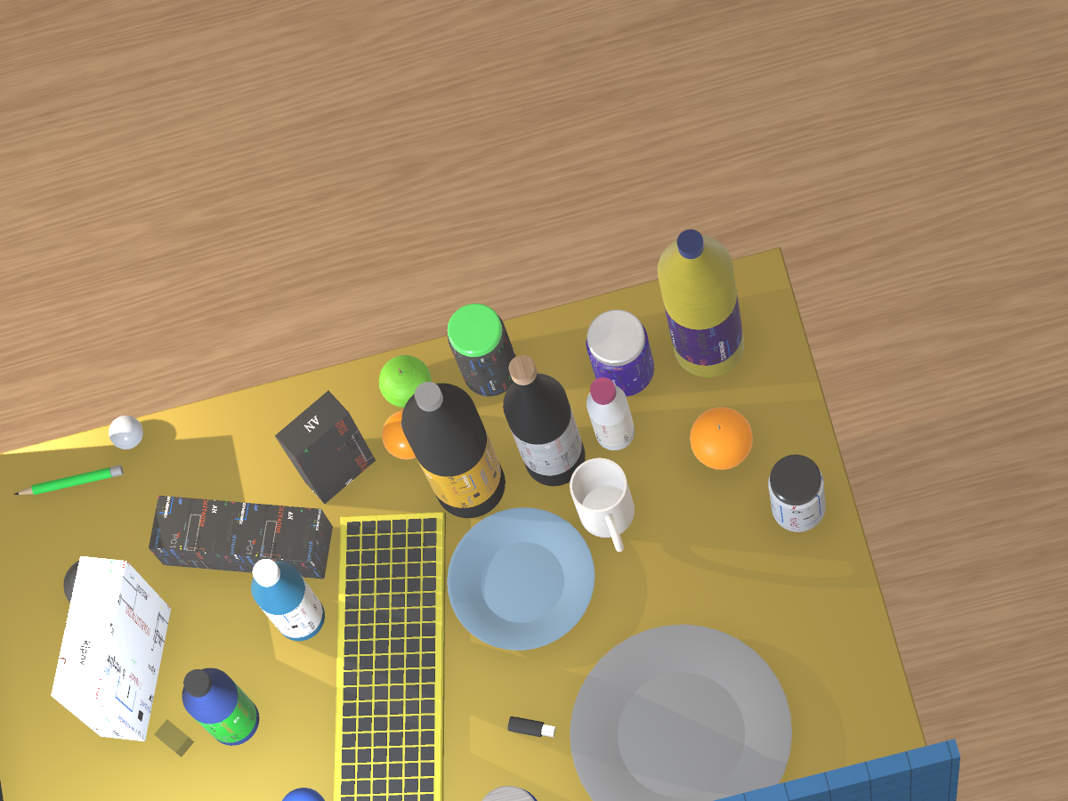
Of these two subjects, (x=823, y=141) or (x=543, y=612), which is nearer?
(x=543, y=612)

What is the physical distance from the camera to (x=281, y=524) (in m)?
3.131

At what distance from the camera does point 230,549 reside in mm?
3128

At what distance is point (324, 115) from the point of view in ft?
13.536

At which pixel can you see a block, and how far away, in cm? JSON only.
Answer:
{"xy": [173, 738], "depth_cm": 309.7}

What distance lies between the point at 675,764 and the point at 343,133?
1454 mm

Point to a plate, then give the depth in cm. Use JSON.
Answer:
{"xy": [680, 719], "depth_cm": 304.7}

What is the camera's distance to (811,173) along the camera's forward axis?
3.977 meters

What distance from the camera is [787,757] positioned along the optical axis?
9.845 feet

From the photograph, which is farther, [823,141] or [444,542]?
[823,141]

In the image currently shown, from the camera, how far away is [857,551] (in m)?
3.096

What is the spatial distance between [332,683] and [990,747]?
1026 millimetres

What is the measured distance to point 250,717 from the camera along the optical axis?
307.9cm

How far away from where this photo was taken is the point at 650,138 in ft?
13.238

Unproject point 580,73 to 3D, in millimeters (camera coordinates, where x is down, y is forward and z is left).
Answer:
(-518, 4092, -74)

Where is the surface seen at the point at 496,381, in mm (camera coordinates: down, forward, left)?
(-24, 3183, 47)

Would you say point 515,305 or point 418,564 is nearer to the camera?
point 418,564

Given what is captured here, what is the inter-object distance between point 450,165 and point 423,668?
118.6 centimetres

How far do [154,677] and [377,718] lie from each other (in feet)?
0.934
